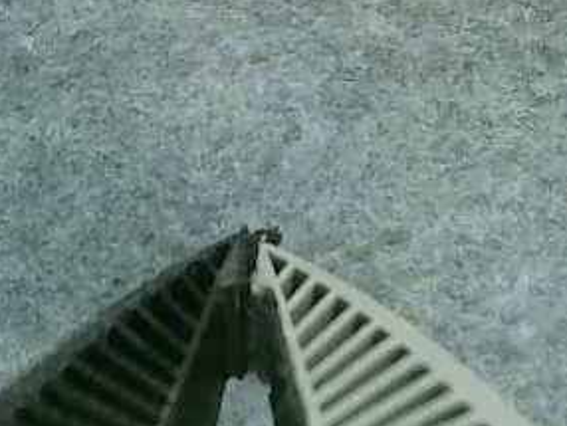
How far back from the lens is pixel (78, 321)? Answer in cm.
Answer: 18.9 centimetres.
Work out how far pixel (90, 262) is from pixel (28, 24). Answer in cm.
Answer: 6.9 centimetres.
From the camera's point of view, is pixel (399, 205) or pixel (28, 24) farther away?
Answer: Pixel (28, 24).
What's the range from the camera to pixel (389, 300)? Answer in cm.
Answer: 18.2 centimetres.
